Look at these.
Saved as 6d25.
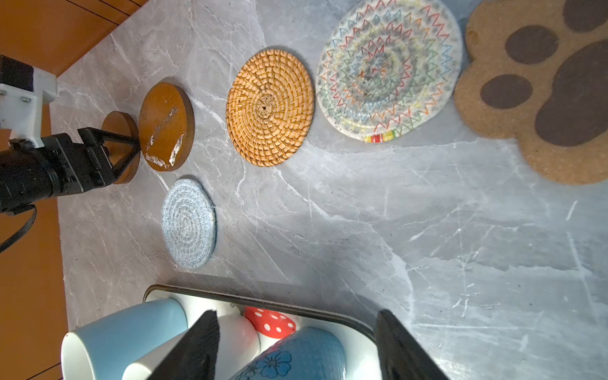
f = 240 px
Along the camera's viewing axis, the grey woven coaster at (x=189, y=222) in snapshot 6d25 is 12.0 in out.
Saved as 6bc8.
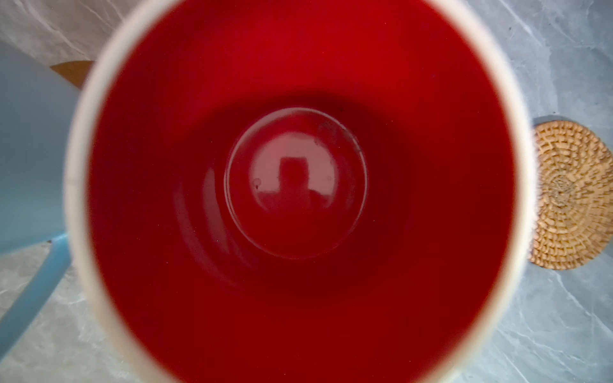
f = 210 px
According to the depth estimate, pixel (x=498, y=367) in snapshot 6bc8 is 6.5 in from the camera.
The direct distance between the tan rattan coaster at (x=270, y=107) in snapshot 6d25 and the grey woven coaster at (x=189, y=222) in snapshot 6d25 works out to 7.0 in.
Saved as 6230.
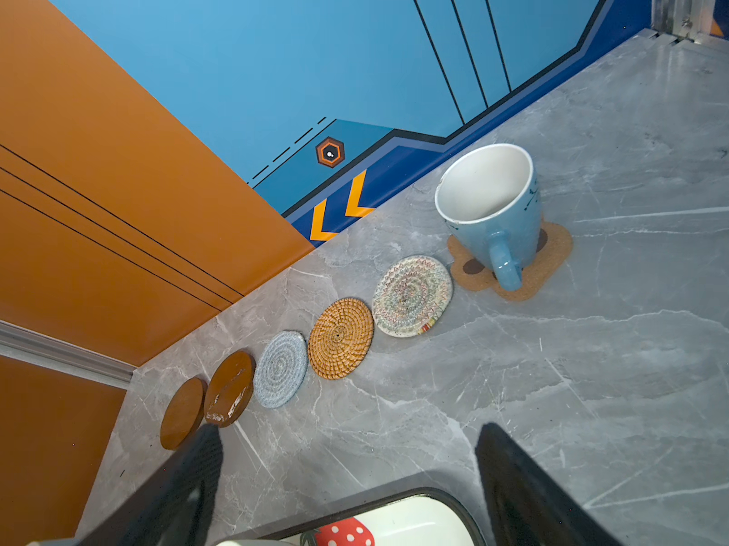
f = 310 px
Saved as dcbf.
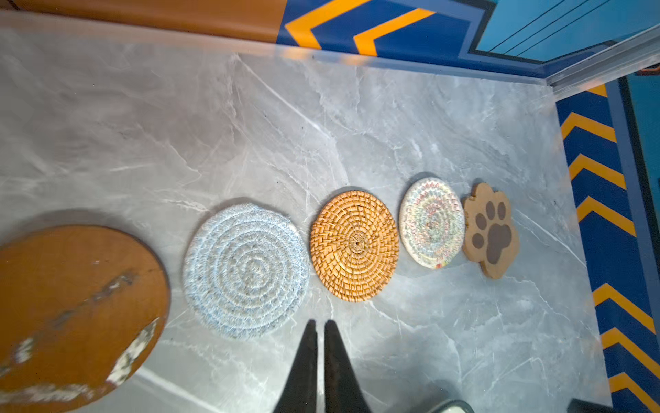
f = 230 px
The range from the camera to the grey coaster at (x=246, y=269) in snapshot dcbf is 7.8 in.
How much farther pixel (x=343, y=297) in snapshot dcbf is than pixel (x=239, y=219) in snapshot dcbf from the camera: 1.2 in.
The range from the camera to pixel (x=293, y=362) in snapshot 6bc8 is 2.4 in.
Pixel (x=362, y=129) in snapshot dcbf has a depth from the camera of 10.5 in.
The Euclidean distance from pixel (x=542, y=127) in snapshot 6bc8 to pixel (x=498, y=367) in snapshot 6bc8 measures 6.9 in.
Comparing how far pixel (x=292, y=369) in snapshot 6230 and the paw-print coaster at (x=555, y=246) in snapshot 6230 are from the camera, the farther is pixel (x=292, y=369) in snapshot 6230.
